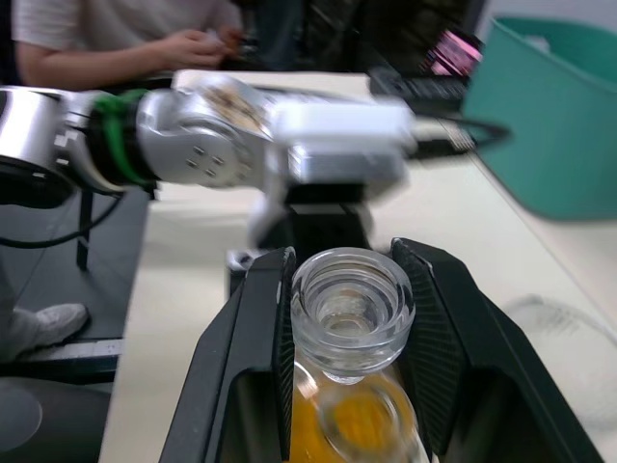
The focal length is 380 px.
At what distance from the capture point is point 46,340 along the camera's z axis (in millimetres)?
941

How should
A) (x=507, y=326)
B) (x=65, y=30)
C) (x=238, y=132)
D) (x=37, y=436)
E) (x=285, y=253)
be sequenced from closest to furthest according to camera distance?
1. (x=507, y=326)
2. (x=285, y=253)
3. (x=238, y=132)
4. (x=37, y=436)
5. (x=65, y=30)

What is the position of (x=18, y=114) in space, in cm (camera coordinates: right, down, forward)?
(-17.2, -6.7, 22.4)

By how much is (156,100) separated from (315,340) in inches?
7.59

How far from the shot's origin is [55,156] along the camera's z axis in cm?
22.9

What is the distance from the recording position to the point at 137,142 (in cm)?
22.3

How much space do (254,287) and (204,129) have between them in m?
0.160

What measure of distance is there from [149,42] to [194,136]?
2.704ft

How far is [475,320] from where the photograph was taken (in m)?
0.063

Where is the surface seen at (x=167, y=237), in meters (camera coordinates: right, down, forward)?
(-0.126, 0.009, 0.340)

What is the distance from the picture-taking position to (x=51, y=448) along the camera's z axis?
1.111ft

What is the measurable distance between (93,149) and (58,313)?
3.191 feet

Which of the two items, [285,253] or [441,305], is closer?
[441,305]

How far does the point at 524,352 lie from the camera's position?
6.0cm

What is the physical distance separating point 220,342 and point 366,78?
70.8 centimetres

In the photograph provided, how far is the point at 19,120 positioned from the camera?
223 millimetres

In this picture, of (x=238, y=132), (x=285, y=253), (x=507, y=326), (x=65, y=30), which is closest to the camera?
(x=507, y=326)

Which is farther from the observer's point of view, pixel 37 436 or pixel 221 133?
pixel 37 436

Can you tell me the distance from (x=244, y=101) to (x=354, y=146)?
0.314 feet

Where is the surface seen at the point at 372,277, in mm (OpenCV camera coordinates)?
(15, 12, 90)

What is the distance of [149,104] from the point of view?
0.220 metres

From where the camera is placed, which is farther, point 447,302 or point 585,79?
point 585,79

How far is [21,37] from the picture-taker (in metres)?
0.762
